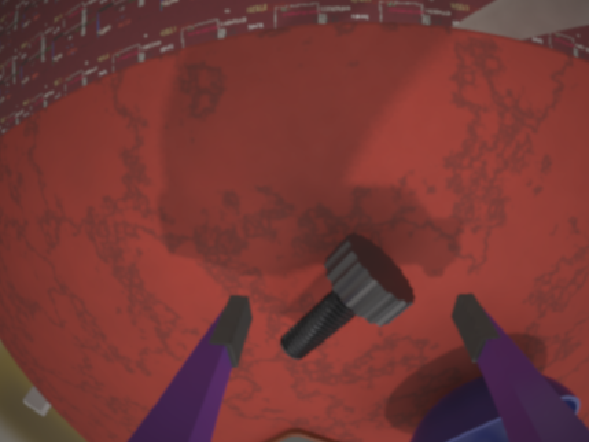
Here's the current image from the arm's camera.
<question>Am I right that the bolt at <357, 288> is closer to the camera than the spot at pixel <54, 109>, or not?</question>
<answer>Yes</answer>
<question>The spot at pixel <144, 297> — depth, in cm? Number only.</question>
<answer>16.2</answer>
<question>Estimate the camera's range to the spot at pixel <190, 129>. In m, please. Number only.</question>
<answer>0.120</answer>
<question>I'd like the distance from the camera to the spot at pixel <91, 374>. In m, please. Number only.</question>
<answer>0.227</answer>
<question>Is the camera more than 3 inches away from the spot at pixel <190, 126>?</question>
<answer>Yes</answer>
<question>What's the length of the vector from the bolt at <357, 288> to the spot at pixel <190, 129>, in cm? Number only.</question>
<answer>9.7</answer>
